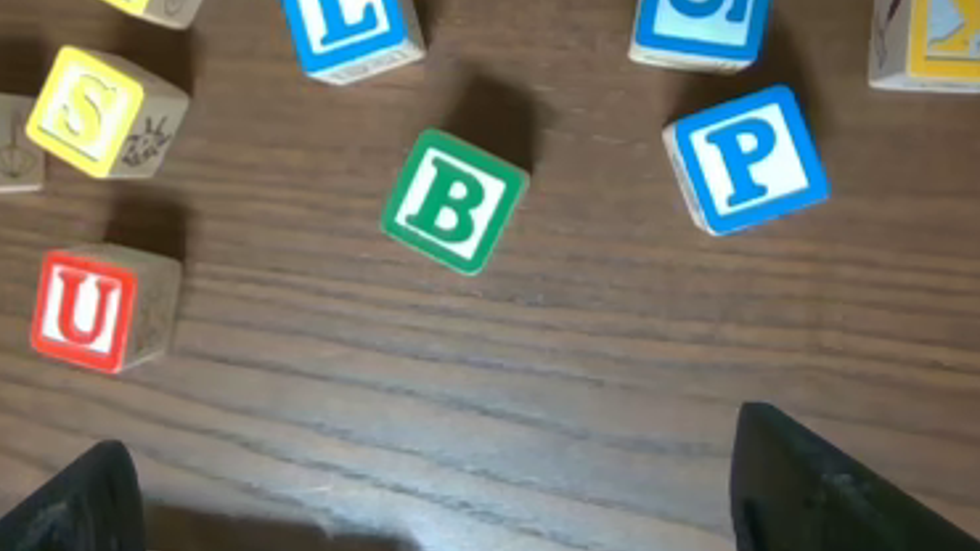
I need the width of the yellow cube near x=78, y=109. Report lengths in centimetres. approximately 4.0cm
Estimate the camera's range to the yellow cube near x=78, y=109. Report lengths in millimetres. approximately 248mm
